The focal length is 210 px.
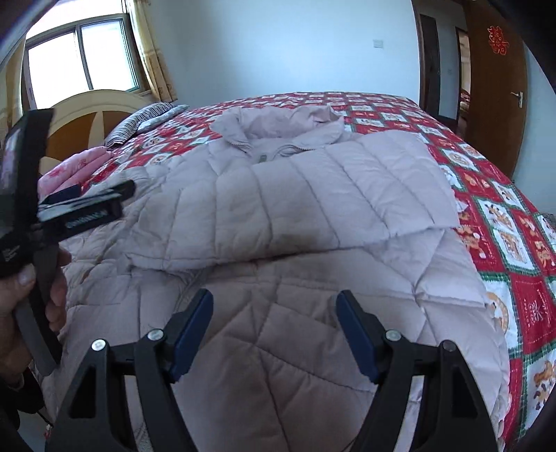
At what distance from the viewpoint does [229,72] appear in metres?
1.762

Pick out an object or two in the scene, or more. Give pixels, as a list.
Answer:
- window (83, 56)
- brown door (493, 80)

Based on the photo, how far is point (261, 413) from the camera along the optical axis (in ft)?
0.274

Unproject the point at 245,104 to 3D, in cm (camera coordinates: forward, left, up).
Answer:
(97.4, 13.6, 71.0)

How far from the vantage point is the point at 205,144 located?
423mm

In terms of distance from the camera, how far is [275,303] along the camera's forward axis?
0.427 ft

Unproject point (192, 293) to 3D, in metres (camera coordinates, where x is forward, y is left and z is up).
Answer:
(0.152, 0.061, -0.043)

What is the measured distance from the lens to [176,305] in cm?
14.5

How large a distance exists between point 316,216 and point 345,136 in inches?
9.35

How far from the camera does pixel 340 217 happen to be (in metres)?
0.168

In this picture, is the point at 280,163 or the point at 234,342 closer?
the point at 234,342

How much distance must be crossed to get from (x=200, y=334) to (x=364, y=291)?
0.331 feet

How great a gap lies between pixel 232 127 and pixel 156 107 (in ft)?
4.519

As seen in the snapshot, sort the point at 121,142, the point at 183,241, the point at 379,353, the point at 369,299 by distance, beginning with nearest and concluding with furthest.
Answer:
the point at 379,353
the point at 369,299
the point at 183,241
the point at 121,142

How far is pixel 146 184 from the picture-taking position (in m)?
0.320

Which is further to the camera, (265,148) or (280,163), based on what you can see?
(265,148)

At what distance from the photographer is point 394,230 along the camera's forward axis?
0.514 feet

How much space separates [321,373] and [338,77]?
2303mm
